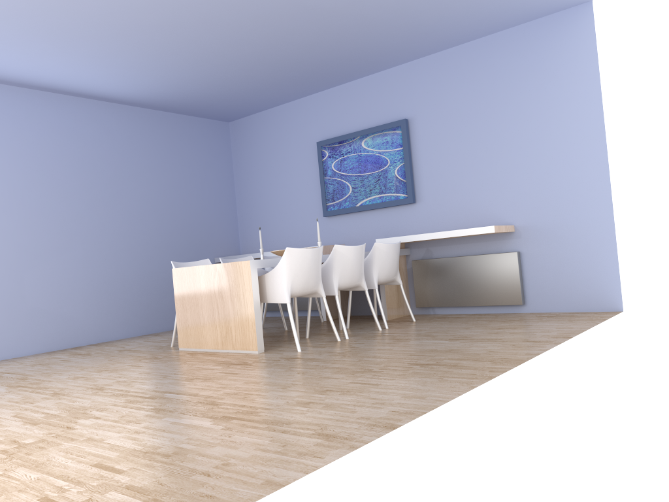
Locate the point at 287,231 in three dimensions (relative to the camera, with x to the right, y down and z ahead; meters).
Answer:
(-0.61, -0.25, 7.41)

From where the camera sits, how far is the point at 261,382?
330cm

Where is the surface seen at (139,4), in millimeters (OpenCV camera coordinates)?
(-1461, -1843, 4342)

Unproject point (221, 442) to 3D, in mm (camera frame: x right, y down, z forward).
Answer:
(-432, 732, 2220)

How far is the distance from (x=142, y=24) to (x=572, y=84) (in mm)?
3711

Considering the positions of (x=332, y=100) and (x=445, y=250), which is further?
(x=332, y=100)

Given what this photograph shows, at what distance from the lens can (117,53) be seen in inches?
206

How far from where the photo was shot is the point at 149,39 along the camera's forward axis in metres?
4.99

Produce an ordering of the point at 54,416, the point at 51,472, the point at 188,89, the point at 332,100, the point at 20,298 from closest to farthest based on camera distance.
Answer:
the point at 51,472 < the point at 54,416 < the point at 20,298 < the point at 188,89 < the point at 332,100

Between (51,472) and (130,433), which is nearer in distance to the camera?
(51,472)

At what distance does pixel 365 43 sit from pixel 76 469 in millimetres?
4605

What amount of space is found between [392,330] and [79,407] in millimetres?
2759

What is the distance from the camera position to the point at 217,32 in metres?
4.97

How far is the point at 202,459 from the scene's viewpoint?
2038 mm

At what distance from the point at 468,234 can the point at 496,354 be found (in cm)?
200

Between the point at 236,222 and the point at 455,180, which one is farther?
the point at 236,222

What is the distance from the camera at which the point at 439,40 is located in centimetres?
562

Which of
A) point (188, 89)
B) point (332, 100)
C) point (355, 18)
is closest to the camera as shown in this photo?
point (355, 18)

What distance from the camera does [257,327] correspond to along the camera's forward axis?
4462 millimetres

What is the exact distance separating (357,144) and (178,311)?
2821 mm

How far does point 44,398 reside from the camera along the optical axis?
3.42 m

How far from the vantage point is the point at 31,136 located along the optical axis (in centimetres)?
591

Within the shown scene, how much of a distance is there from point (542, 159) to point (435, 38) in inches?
60.9
